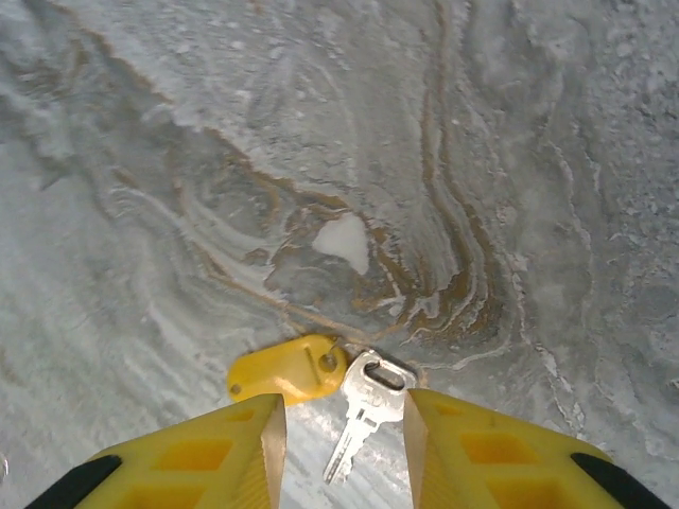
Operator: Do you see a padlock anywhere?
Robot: no
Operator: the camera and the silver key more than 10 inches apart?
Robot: no
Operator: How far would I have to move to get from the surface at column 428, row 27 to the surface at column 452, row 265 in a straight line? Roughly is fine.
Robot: 3 inches
